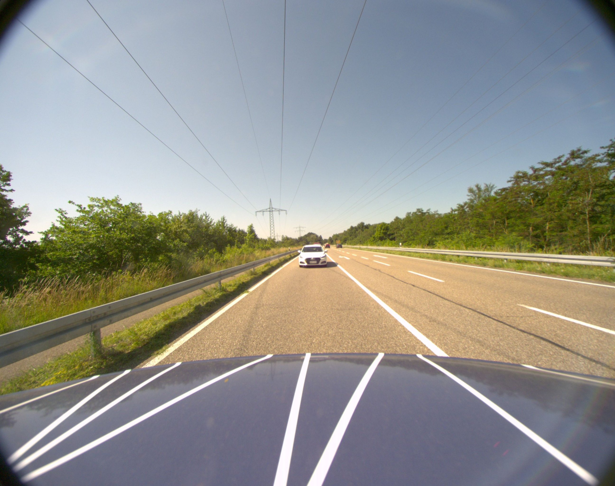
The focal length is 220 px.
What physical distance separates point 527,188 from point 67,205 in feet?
101

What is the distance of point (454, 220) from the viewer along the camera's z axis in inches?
1032

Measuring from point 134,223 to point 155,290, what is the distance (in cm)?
367

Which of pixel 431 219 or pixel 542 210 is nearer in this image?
pixel 542 210

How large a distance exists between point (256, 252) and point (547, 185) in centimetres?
2875

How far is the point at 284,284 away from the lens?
357 inches

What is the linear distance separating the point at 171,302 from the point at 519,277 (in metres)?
12.3

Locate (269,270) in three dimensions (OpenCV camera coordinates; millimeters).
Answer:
(-2410, 1533, 13218)

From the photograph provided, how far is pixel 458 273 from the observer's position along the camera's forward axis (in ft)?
33.8

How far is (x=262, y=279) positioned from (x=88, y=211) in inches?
312

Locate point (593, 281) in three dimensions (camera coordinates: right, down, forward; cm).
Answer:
(917, 115, 695)

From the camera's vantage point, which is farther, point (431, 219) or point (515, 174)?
point (431, 219)

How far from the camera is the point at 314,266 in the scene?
1521 cm

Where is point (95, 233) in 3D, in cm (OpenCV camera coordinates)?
(-965, -55, 979)

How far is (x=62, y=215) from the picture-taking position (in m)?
9.60

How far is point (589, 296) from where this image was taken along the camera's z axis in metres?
5.71

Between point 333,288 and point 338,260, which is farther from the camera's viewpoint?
point 338,260

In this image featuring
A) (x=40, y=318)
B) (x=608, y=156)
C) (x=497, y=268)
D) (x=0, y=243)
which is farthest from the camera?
(x=608, y=156)

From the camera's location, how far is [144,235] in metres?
10.5

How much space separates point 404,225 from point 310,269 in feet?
134

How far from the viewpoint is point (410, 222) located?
140 ft

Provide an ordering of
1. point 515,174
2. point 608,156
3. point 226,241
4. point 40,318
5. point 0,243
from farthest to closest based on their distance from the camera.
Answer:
point 226,241 → point 515,174 → point 608,156 → point 0,243 → point 40,318

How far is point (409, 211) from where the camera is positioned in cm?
4401
